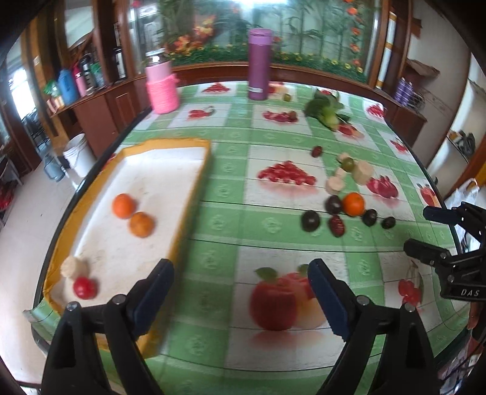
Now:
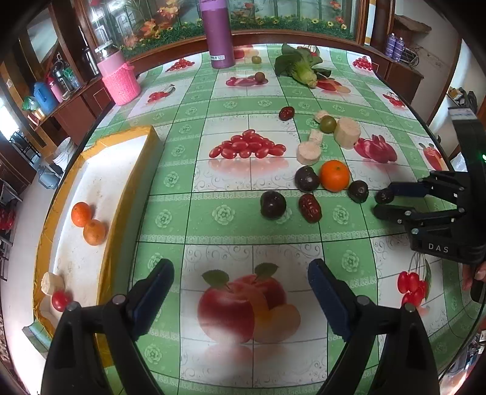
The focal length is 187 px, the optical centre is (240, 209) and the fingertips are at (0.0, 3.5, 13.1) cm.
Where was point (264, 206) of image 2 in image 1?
[304, 222]
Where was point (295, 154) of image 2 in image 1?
[323, 185]
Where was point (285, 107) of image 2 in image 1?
[316, 146]
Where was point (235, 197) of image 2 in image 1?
[280, 212]
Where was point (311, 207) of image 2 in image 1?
[338, 226]
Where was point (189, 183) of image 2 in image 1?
[240, 196]
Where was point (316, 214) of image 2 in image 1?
[341, 231]
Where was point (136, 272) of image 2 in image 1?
[188, 266]
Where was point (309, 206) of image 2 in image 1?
[336, 225]
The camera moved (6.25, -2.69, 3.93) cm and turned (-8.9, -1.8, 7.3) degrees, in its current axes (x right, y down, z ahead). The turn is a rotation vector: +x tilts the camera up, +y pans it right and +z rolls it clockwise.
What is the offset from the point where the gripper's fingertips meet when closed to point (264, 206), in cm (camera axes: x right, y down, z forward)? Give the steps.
Match in image 1: (304, 222)
Lens distortion: too large to triangulate
Depth ≈ 17.0 cm
Right of the camera = (x - centre x) · depth / focal length = (264 - 240) · 17.0 / 187 = 2.2 cm
Down from the camera = (y - centre y) · depth / focal length = (206 - 209) · 17.0 / 187 = -0.3 cm
Offset = (right, down, depth) - fingertips = (2.2, -0.3, 17.0) - (0.0, 3.5, 13.1) = (2.2, -3.8, 3.9) cm
Would closing now pinch that exact spot? no
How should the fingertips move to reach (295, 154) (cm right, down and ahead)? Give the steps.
Match in image 1: (323, 185)
Lens distortion: too large to triangulate
Depth ≈ 21.6 cm
Right of the camera ≈ 6.8 cm
Down from the camera ≈ -6.7 cm
Offset = (right, down, depth) - fingertips = (6.8, -6.7, 21.6) - (0.0, 3.5, 13.1) = (6.8, -10.2, 8.5) cm
Would closing now pinch that exact spot? no
